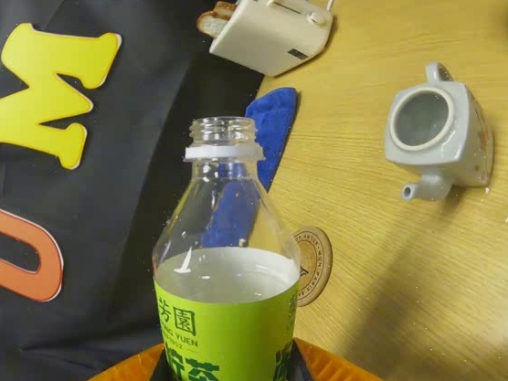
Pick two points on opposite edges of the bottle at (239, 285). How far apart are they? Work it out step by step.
True size: about 5.0 cm
Endpoints: (154, 285), (296, 285)
Apparent size = 296 - 154 = 142 px
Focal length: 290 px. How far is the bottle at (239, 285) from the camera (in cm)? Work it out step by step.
Distance from the camera = focal length * true size / apparent size = 290 * 5.0 / 142 = 10.2 cm
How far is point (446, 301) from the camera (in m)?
0.143
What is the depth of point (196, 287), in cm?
9.3
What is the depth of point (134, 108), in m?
0.516
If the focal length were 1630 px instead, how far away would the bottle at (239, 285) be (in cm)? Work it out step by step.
Distance from the camera = focal length * true size / apparent size = 1630 * 5.0 / 142 = 57.4 cm
